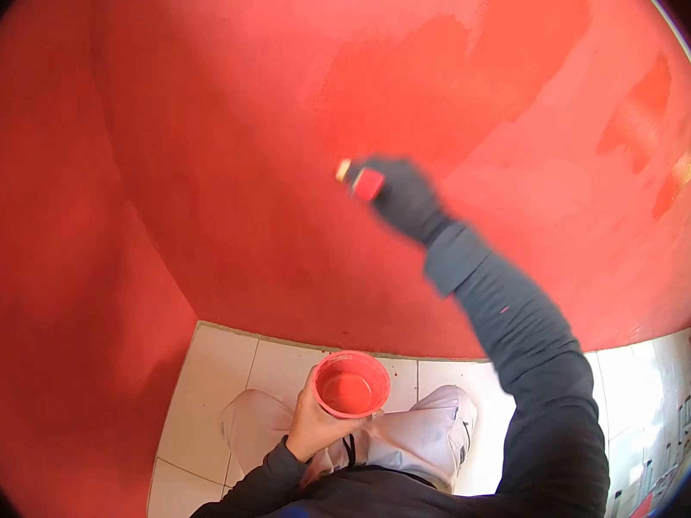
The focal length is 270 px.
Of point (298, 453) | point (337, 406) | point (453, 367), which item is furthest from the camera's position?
point (453, 367)

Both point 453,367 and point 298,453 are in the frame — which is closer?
point 298,453

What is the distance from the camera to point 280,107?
34.6 centimetres

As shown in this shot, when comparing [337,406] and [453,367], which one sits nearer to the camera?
[337,406]

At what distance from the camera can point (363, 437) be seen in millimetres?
477

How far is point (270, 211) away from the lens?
0.50 metres

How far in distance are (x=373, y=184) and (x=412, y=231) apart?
77mm

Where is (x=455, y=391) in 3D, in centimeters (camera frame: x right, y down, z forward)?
(29.1, 34.8, 59.1)

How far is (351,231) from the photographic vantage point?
49.7 centimetres

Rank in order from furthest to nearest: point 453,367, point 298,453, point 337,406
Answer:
point 453,367 → point 337,406 → point 298,453

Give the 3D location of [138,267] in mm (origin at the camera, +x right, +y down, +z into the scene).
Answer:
(-532, 26, 532)

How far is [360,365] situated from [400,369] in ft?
2.16

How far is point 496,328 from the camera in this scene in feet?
0.87

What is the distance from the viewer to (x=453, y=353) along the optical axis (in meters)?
0.88

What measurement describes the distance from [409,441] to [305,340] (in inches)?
20.28

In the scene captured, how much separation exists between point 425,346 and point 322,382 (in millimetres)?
632

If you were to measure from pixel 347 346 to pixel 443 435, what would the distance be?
1.552ft

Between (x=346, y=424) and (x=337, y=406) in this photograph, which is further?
(x=337, y=406)

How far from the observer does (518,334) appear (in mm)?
242

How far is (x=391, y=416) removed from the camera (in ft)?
1.78

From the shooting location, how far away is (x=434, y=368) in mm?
897

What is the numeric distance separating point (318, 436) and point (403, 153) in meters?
0.41

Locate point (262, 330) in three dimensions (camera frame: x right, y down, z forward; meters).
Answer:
(-0.291, 0.254, 0.880)
